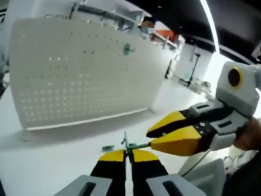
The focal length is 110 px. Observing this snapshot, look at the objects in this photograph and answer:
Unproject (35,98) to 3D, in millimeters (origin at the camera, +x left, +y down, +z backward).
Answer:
(300, 3, -247)

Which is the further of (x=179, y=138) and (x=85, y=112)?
(x=85, y=112)

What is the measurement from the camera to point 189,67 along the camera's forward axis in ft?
14.53

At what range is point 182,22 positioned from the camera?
9.313ft

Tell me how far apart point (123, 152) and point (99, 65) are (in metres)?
0.31

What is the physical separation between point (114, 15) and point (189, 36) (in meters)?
3.62

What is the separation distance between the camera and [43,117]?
292mm

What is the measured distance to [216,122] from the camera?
0.09 m

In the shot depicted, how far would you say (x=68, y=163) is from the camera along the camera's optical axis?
0.24 metres

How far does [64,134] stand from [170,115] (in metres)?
0.37

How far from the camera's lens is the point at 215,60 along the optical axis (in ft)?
12.35

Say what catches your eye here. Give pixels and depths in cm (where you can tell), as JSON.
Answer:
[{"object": "white perforated mounting plate", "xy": [78, 75], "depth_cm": 31.6}, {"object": "white table", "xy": [43, 152], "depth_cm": 22.9}, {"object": "small green hook assembly", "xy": [125, 143]}]

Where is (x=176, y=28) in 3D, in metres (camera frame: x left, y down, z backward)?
(-1.909, -2.822, -3.524)

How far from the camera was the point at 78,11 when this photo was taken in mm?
1714

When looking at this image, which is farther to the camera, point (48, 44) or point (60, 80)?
point (60, 80)

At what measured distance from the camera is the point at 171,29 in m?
3.80

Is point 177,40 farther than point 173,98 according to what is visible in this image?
Yes
